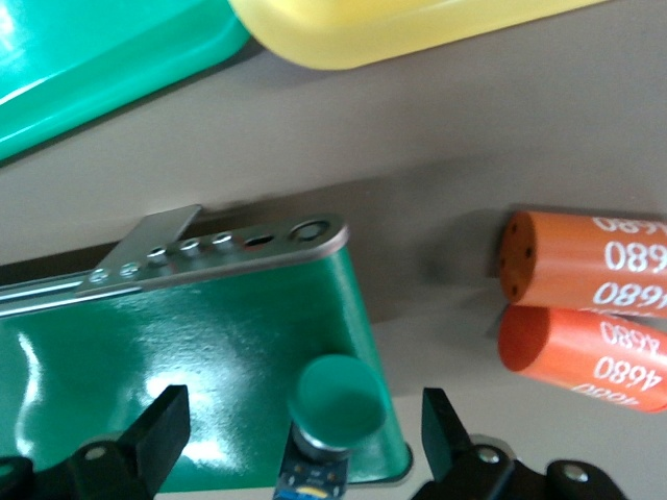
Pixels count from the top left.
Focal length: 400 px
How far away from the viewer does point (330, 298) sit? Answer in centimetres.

15.4 cm.

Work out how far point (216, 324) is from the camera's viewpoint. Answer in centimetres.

16.4 cm.

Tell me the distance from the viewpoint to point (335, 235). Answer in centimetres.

14.3 cm.

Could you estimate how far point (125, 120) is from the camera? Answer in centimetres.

19.2 cm.

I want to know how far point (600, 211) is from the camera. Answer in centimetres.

19.6 cm.

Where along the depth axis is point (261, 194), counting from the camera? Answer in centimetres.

20.7 cm.

